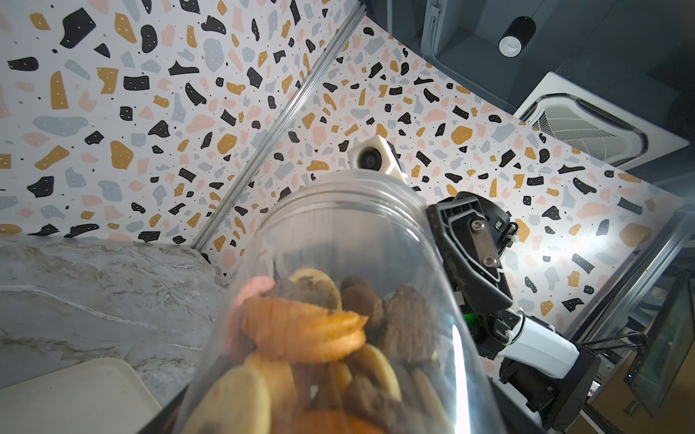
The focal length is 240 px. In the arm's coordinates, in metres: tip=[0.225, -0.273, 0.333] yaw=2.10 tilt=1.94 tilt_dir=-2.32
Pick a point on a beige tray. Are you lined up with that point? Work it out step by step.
Beige tray: pixel (92, 396)
Going straight down, the gripper lands: below the picture
Offset right in the picture ≈ -0.167 m
Offset up in the picture ≈ 0.211 m
Picture right, in the arm's axes = (cos(yaw), sin(yaw)) = (cos(2.10), sin(2.10)) = (-0.505, 0.863)
Picture up, in the arm's axes = (-sin(yaw), cos(yaw)) = (-0.863, -0.505)
Move = offset right * picture right + offset up * picture up = -0.167 * (-0.505, 0.863) + 0.211 * (-0.863, -0.505) = (-0.098, -0.251) m
Goal = tip + move = (0.225, -0.273) + (-0.098, -0.251) = (0.127, -0.524) m
Length of the move = sqrt((-0.098)^2 + (-0.251)^2) = 0.269 m
Lined up (within 0.02 m)? 0.269 >= 0.02, so no
